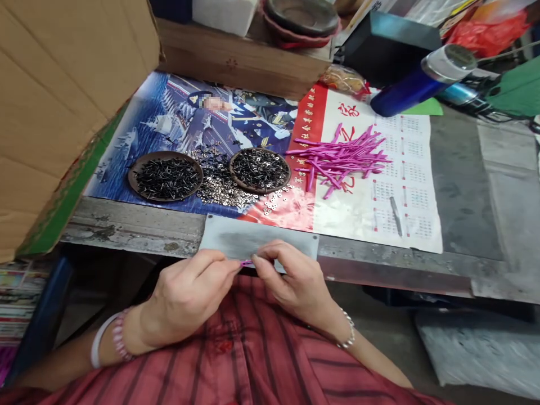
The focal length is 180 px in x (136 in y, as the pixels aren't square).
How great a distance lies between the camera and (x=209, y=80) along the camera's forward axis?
351mm

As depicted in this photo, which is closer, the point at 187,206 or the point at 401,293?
the point at 187,206

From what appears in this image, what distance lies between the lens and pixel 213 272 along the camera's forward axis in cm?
15.7

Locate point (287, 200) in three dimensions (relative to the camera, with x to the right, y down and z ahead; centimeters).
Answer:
(2.7, -0.4, 34.7)

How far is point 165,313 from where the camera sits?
0.14m

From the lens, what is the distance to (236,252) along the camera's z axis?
28.0 cm

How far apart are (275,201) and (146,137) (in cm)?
27.9

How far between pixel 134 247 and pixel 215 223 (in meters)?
0.13

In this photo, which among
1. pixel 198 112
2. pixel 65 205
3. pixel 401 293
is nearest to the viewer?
pixel 65 205

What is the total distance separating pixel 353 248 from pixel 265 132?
1.124ft

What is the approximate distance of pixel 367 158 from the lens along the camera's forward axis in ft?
1.40

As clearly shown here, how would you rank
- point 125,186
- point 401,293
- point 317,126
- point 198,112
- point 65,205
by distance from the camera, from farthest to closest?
point 401,293 > point 317,126 > point 198,112 > point 125,186 > point 65,205

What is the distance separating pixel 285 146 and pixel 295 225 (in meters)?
0.21

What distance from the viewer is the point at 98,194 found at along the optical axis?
21.9 centimetres

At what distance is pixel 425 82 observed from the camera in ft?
1.50

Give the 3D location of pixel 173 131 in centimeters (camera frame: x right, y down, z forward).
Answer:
(-17.7, -17.6, 29.5)

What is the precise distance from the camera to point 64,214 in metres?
0.18

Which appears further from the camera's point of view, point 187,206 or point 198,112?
point 198,112

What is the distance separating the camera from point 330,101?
1.514ft

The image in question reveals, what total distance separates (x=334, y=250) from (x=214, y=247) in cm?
21.9

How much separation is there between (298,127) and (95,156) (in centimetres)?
39.2

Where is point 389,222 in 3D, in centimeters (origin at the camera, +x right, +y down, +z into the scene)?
(22.4, 5.3, 42.8)

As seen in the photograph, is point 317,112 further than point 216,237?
Yes
